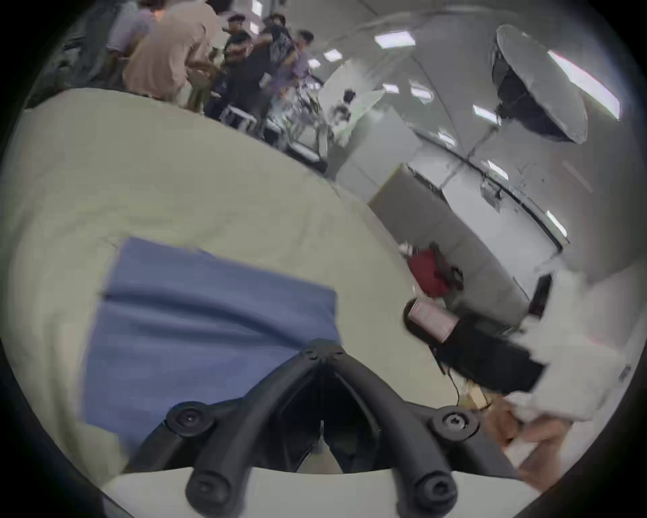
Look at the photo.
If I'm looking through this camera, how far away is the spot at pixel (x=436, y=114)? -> The camera is 547.4 centimetres from the spot at pixel (x=436, y=114).
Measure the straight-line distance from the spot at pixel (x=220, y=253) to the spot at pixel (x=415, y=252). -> About 87.6 centimetres apart.
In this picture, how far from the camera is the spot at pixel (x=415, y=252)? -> About 87.8 centimetres.
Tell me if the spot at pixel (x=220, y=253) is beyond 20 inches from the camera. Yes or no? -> No.
